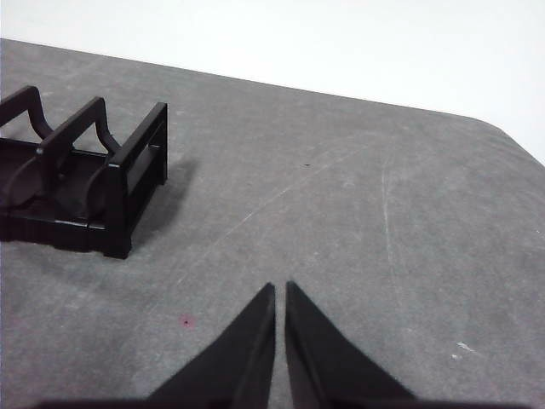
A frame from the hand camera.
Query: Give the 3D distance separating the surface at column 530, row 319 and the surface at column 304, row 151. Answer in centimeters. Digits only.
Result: 29.3
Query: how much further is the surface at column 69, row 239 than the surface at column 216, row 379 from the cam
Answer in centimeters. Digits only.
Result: 20.6
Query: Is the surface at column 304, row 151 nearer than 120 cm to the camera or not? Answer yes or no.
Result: yes
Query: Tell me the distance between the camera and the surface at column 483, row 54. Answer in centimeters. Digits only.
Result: 63.4
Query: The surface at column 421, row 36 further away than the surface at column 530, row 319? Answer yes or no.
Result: yes
